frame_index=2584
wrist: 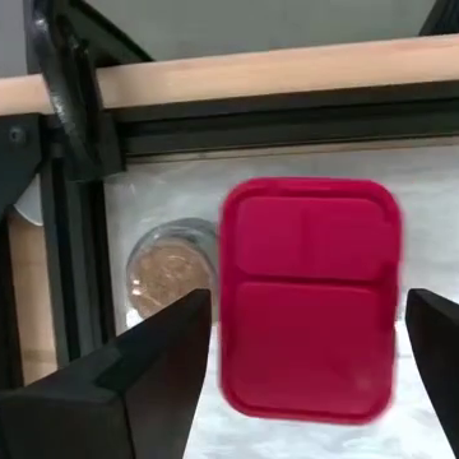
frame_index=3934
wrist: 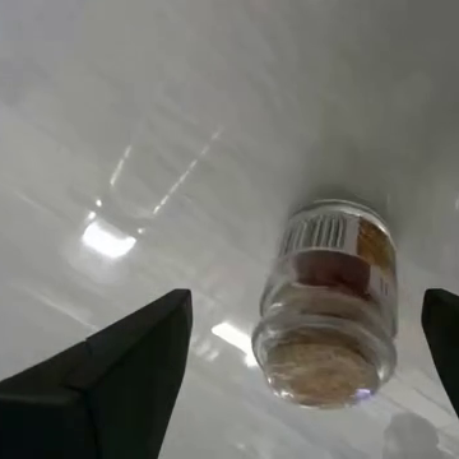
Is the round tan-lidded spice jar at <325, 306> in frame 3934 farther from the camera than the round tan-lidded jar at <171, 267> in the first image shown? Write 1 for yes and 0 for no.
0
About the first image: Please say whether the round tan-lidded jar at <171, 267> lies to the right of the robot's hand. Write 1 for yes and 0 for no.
0
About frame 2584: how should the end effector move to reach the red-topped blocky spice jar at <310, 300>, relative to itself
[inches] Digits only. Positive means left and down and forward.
[0.0, -0.1, -0.1]
